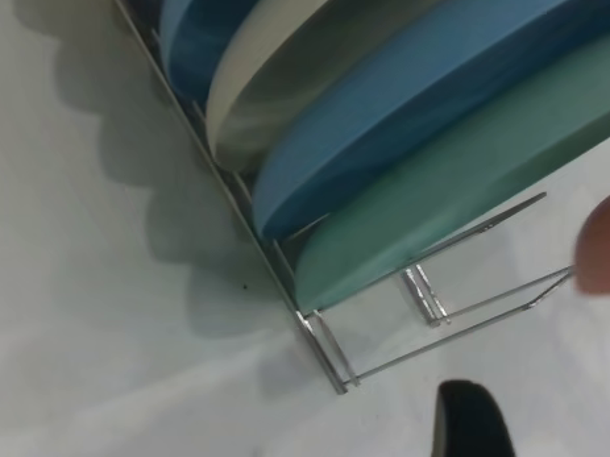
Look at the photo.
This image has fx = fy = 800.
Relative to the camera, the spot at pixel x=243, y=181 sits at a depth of 14.5 in.
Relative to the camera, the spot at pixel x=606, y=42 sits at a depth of 10.2 in.
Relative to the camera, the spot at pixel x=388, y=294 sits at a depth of 16.7 in.
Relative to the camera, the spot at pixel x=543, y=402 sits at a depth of 19.0 in.
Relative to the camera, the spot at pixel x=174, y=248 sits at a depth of 13.7 in.
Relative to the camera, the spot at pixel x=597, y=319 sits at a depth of 22.0 in.
